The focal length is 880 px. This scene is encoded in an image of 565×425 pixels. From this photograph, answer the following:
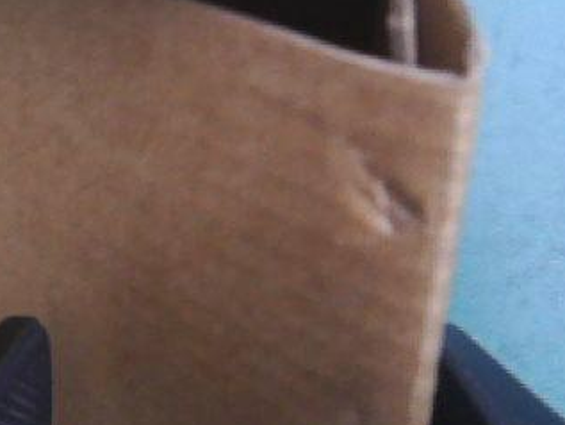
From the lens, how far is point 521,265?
242 millimetres

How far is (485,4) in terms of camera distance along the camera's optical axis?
0.236 metres

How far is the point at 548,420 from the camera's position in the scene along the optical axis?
96mm

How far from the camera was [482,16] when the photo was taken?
237mm

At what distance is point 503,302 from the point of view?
243 mm

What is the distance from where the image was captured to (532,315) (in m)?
0.243

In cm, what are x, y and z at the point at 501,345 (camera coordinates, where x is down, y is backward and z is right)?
(3.5, -24.4, 5.8)

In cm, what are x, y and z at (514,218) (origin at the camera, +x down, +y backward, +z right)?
(0.1, -24.1, 6.1)

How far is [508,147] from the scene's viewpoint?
239mm

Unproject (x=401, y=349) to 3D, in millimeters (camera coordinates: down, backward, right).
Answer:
(17, -113, 15)

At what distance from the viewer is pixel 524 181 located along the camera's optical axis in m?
0.240

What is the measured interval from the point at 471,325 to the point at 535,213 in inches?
1.36

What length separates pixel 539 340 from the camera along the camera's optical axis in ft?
0.798

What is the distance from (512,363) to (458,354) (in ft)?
0.463
